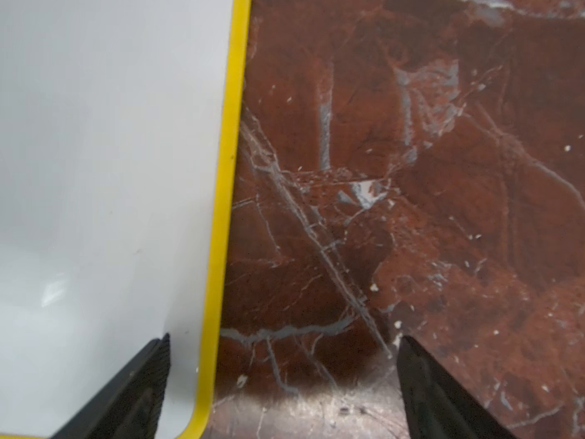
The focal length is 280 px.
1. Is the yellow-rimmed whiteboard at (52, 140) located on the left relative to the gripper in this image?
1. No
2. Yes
2
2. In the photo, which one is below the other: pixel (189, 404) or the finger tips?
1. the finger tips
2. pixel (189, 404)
2
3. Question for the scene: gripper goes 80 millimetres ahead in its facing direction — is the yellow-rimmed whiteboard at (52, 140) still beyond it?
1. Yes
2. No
2
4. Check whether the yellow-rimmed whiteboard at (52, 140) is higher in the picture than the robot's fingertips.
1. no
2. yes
2
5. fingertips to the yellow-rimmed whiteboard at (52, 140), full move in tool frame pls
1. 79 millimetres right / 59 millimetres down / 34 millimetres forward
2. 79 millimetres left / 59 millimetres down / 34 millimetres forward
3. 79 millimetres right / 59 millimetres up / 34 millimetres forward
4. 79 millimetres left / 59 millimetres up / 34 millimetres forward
4
